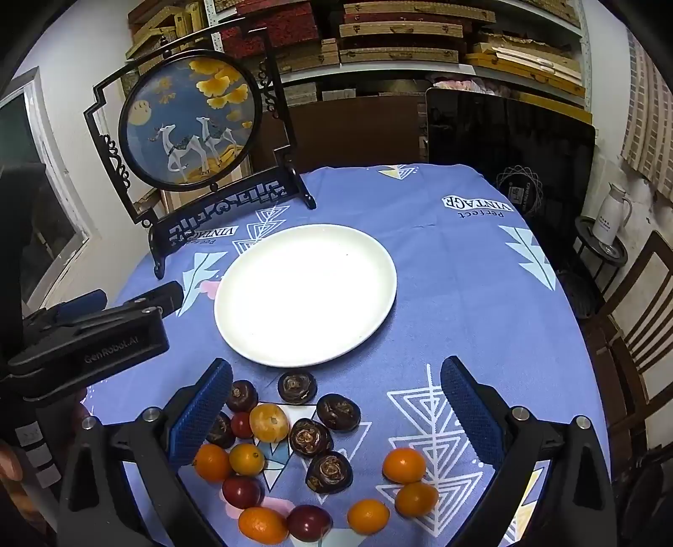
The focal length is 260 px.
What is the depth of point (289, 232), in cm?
43.0
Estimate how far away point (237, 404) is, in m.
0.253
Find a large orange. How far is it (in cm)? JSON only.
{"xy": [403, 464], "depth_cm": 18.3}
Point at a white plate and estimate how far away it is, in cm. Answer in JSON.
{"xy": [311, 291], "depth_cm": 36.9}
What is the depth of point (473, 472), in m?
0.179
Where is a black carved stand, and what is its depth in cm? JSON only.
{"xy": [171, 230], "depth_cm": 49.4}
